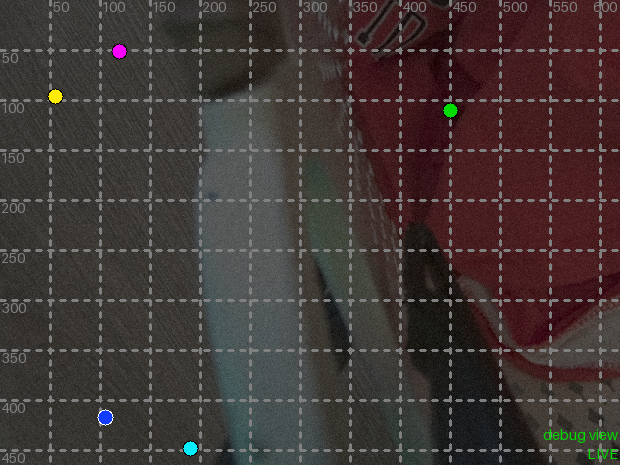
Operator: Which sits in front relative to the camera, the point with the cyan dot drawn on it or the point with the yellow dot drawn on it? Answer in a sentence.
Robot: Of the point with the cyan dot drawn on it and the point with the yellow dot drawn on it, the lower depth value goes to the point with the yellow dot drawn on it.
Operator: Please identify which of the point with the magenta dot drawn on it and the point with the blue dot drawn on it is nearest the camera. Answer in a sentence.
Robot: Between the point with the magenta dot drawn on it and the point with the blue dot drawn on it, the one more in the foreground is the point with the magenta dot drawn on it.
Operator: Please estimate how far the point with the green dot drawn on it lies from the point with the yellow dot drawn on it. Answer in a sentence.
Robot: A straight line from the point with the green dot drawn on it to the point with the yellow dot drawn on it would be 27.2 centimetres long.
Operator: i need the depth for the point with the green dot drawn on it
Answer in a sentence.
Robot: Looking through the camera, the point with the green dot drawn on it is about 14.6 centimetres away.
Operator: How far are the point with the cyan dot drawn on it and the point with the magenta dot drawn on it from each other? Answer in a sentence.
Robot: The distance from the point with the cyan dot drawn on it to the point with the magenta dot drawn on it is 29.6 centimetres.
